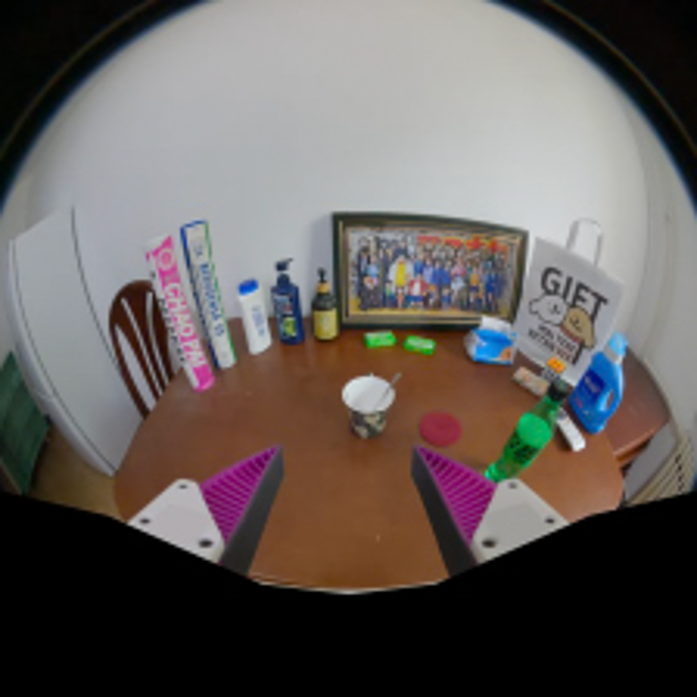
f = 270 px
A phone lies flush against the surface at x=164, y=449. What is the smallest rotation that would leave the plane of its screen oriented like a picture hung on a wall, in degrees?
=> 90
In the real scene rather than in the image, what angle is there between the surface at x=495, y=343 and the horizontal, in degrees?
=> 80
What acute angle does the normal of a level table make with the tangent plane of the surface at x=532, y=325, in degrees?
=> 4
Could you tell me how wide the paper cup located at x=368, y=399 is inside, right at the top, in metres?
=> 0.084
